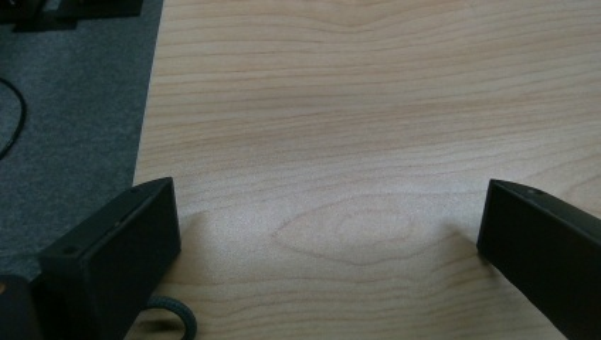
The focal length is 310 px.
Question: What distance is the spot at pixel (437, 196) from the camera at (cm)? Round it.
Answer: Approximately 10 cm.

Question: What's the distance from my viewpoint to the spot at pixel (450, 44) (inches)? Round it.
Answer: Approximately 5 in.

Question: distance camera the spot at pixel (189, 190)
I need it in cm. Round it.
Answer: Approximately 11 cm.

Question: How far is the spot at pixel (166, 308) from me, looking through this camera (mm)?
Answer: Approximately 77 mm.

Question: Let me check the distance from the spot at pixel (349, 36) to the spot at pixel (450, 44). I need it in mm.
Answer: Approximately 45 mm.

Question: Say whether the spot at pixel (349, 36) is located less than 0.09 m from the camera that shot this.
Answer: No.

